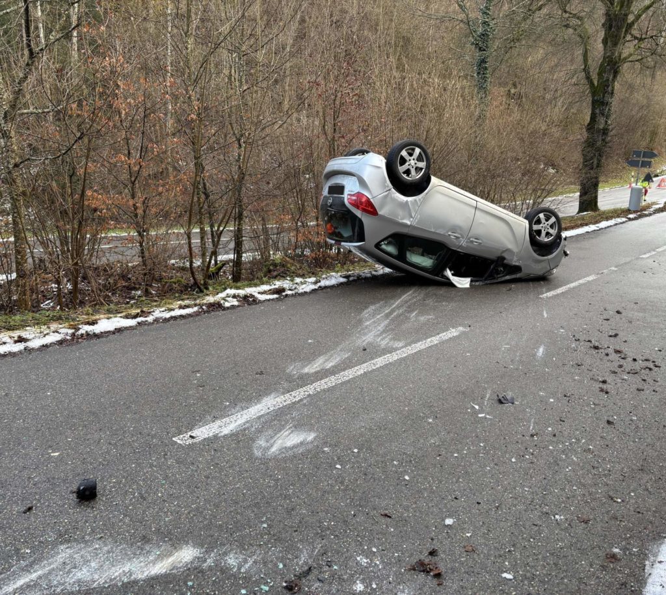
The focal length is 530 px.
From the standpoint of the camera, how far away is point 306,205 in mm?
10141

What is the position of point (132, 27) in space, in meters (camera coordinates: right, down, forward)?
(-2.90, -3.90, 7.63)

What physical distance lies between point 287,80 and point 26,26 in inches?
162

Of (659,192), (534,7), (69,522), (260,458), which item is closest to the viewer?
(69,522)

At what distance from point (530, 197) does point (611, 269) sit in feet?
16.3

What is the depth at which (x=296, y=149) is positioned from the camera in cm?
986

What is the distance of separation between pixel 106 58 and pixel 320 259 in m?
5.15

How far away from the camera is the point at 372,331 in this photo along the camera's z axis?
19.9 feet

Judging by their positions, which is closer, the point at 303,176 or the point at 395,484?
the point at 395,484

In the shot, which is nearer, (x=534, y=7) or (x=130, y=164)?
(x=130, y=164)

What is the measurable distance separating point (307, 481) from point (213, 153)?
6648 mm

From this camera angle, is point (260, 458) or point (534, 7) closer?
point (260, 458)

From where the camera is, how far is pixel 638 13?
19.3 metres

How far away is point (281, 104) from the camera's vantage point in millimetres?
9344

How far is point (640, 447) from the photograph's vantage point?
12.0ft

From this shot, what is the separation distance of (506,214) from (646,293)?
2.40 m

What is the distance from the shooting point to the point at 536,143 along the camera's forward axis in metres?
14.2

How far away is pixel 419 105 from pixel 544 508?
940cm

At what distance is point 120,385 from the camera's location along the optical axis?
14.5 ft

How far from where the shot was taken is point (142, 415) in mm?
3914

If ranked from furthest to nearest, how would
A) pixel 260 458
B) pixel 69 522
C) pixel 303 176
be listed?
pixel 303 176, pixel 260 458, pixel 69 522

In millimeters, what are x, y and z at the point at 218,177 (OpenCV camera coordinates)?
(-1902, -1994, 8805)

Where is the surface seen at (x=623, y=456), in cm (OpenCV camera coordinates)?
(194, 106, 353)
